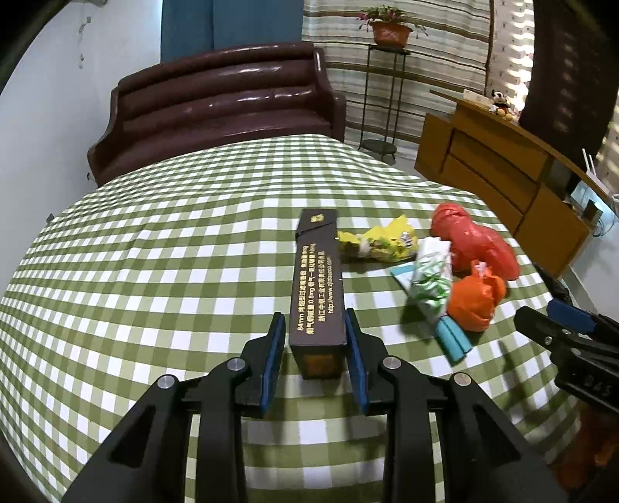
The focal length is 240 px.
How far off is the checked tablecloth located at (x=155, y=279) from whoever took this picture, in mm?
172 millimeters or so.
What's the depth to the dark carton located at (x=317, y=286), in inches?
Maybe 4.2 inches.
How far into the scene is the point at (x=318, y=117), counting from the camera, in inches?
Around 58.2 inches.
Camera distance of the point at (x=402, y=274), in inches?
That's 7.1 inches.
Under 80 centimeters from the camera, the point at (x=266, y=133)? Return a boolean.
False
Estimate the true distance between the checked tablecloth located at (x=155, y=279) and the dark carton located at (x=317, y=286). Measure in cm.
My estimate is 15.3 centimeters.
